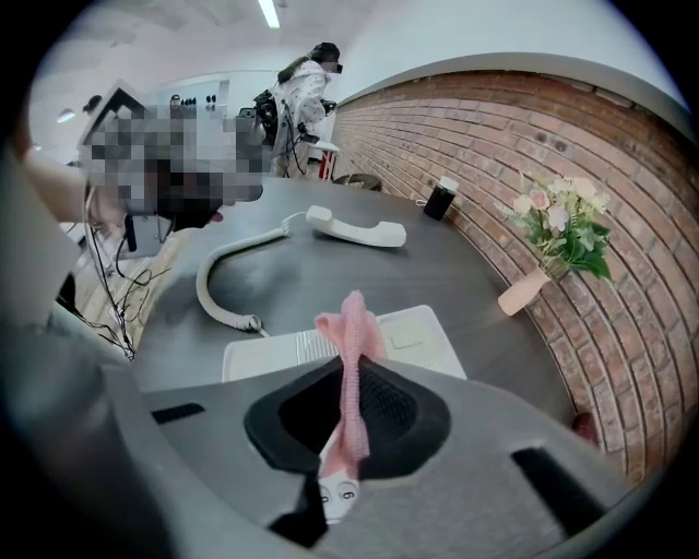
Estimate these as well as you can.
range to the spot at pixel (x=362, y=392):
3.6 inches
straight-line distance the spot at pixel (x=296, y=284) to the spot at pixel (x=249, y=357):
4.7 inches
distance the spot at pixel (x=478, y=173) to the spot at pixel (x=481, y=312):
21.3 inches
